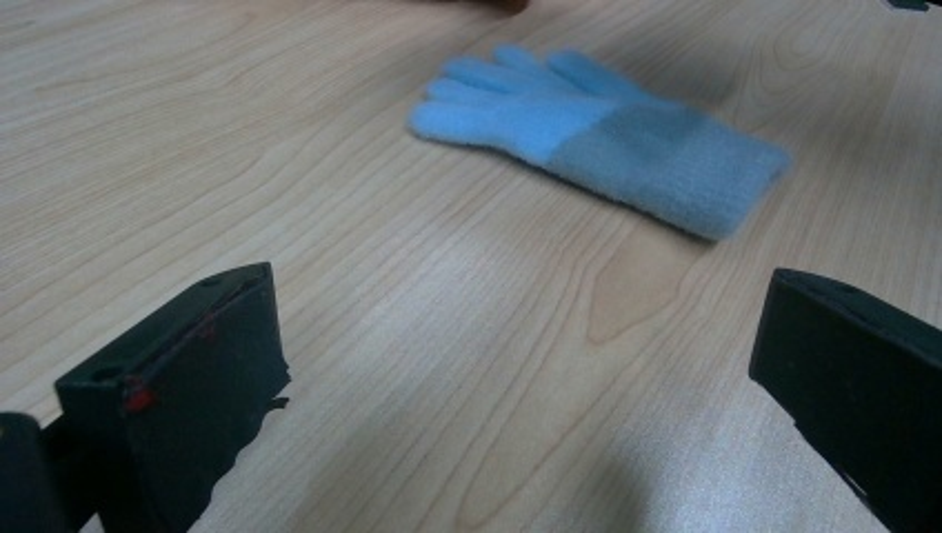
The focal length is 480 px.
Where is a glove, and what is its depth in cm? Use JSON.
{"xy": [554, 112], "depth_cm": 17.5}
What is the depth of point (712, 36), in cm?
25.5
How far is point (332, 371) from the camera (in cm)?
12.0
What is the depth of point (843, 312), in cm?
7.0
